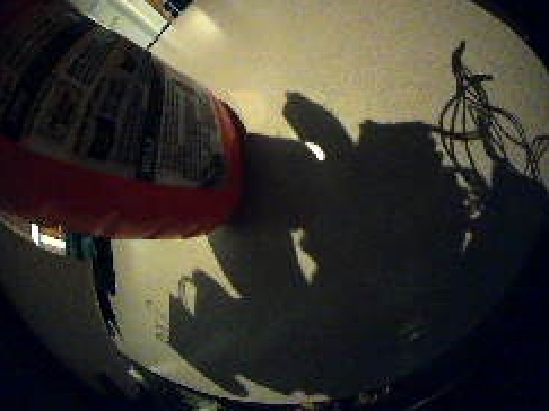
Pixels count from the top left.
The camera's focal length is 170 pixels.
Query: Estimate the camera's range to the spot at pixel (398,59). (Unit: cm) Round it.
Result: 5 centimeters
Query: Please estimate how far the spot at pixel (380,145) lies from the spot at pixel (310,193). (Unit: cm) Round it.
Result: 4 centimeters
Query: Compute the depth of the spot at pixel (380,145) in camera coordinates. (Unit: cm) Round it.
Result: 6 centimeters
Query: From where this photo was taken, how far away is the spot at pixel (310,193)? (Unit: cm) Round it.
Result: 7 centimeters
Query: Tell me the distance from the camera to the spot at pixel (328,168). (Unit: cm) Round it.
Result: 7 centimeters
Query: How much is the distance from the spot at pixel (281,217) to the spot at pixel (398,59)? (Unit: cm) Round it.
Result: 10 centimeters
Query: how about the spot at pixel (340,111), is it farther than 4 centimeters from the camera
Yes or no?
Result: Yes
